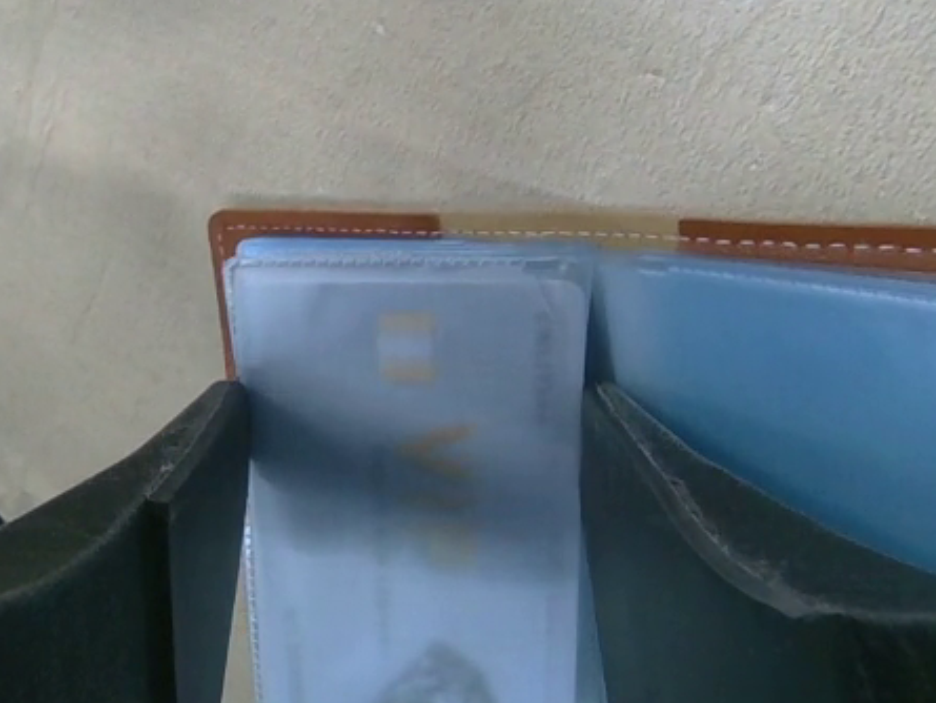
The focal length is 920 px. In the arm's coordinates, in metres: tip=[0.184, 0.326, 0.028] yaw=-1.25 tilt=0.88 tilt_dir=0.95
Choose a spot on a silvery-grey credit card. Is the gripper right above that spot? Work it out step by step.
Silvery-grey credit card: at (413, 350)
Spot straight below the gripper: (417, 400)
Gap right in the image ≈ 0.004 m
Gap up in the image ≈ 0.011 m
Image right, in the arm's axes = (cos(yaw), sin(yaw)) = (cos(-1.25), sin(-1.25)) = (0.315, -0.949)
Image up, in the arm's axes = (-sin(yaw), cos(yaw)) = (0.949, 0.315)
Move = gap right · image right + gap up · image up = 0.004 · (0.315, -0.949) + 0.011 · (0.949, 0.315) = (0.012, 0.000) m
Goal = tip + move = (0.184, 0.326) + (0.012, 0.000) = (0.196, 0.326) m
Distance to move = √(0.012² + 0.000²) = 0.012 m
Lined up (within 0.02 m)? 0.012 < 0.02, so yes
